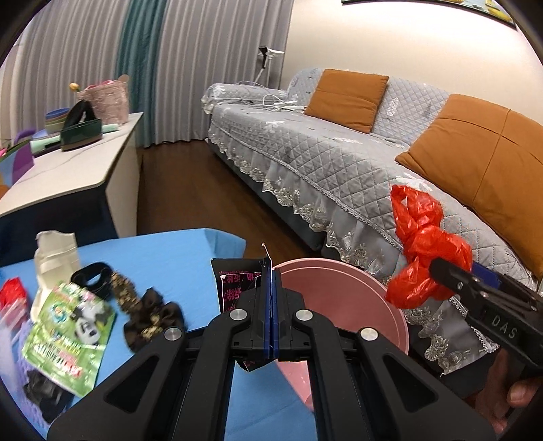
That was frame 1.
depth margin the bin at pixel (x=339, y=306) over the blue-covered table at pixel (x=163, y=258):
111 millimetres
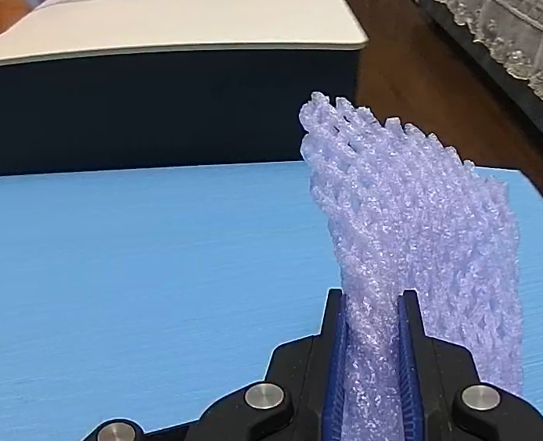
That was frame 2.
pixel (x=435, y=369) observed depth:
86 millimetres
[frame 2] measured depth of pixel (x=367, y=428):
108 millimetres
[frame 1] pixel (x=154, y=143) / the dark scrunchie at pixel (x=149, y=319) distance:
2078 millimetres
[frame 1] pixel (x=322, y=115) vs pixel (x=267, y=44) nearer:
Pixel (x=322, y=115)
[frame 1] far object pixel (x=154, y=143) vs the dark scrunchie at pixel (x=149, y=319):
Pixel (x=154, y=143)
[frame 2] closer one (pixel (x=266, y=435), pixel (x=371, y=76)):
Pixel (x=266, y=435)
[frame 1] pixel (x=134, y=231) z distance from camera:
439 millimetres
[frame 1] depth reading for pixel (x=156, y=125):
1602 millimetres
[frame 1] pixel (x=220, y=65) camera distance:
1595 millimetres
